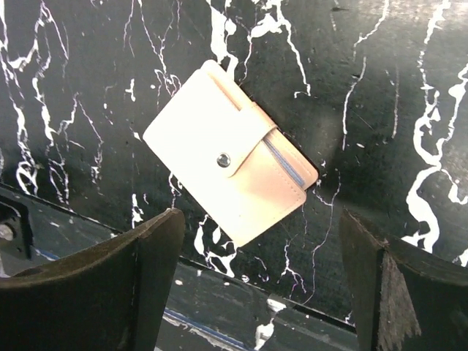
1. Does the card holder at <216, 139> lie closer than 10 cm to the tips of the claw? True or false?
true
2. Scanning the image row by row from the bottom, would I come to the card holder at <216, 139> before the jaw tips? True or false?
false
